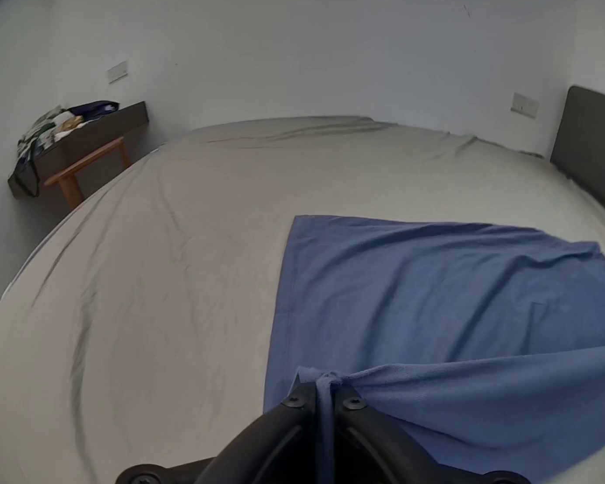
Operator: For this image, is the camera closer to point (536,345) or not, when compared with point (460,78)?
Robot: Yes.
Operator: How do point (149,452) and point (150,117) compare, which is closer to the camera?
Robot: Point (149,452).
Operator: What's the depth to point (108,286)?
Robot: Approx. 31.2 cm.
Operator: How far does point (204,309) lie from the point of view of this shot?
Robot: Approx. 27.1 cm.
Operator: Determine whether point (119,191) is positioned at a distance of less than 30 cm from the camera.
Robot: No.
